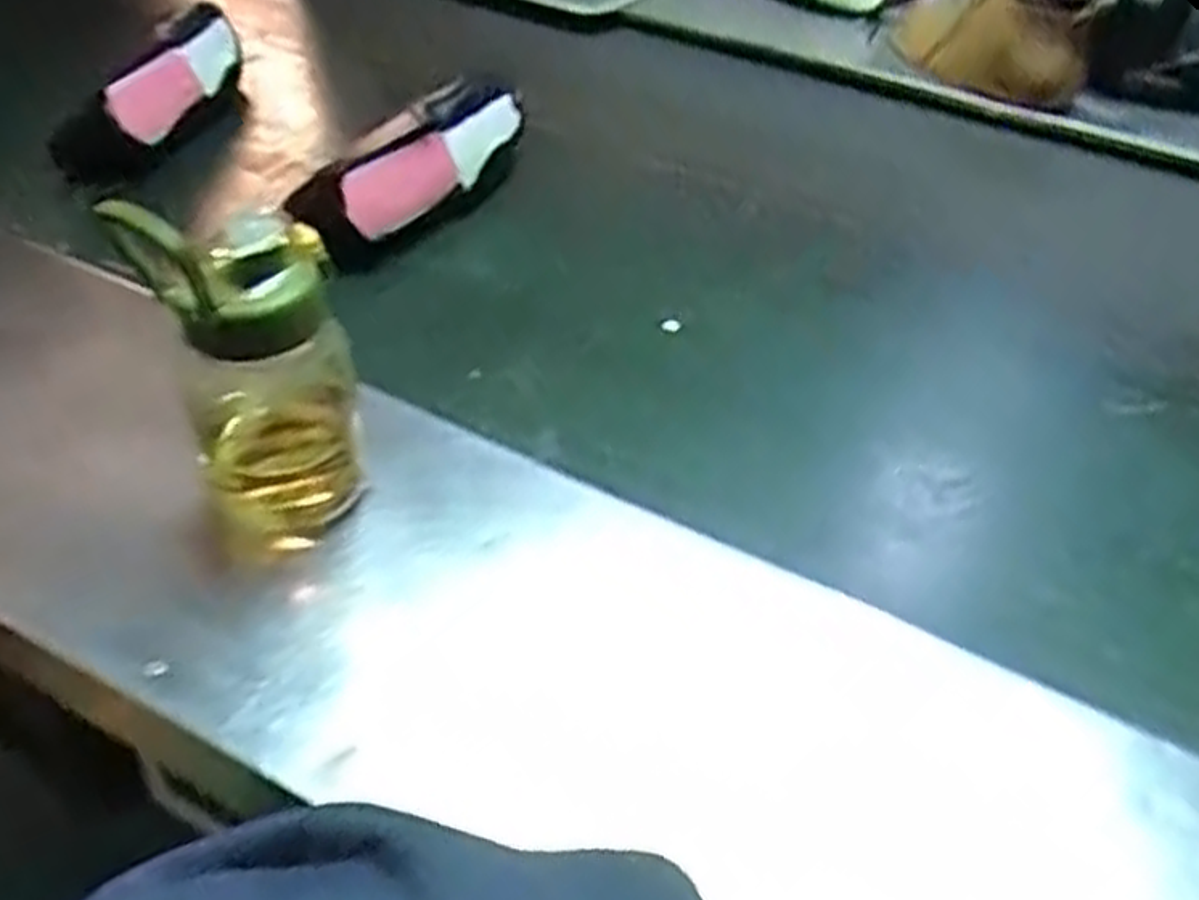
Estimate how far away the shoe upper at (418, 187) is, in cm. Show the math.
Edge pixels: (317, 234), (522, 97)
Real span: about 20.5 cm
Apparent span = sqrt((522 - 317)^2 + (234 - 97)^2) = 247 px
Focal length: about 1120 px
Depth = focal length * real span / apparent span = 1120 * 20.5 / 247 = 93.0 cm
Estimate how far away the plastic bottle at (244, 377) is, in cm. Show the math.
Edge pixels: (136, 203), (281, 554)
Real span: about 19.9 cm
Apparent span = sqrt((281 - 136)^2 + (554 - 203)^2) = 380 px
Depth = focal length * real span / apparent span = 1120 * 19.9 / 380 = 58.7 cm
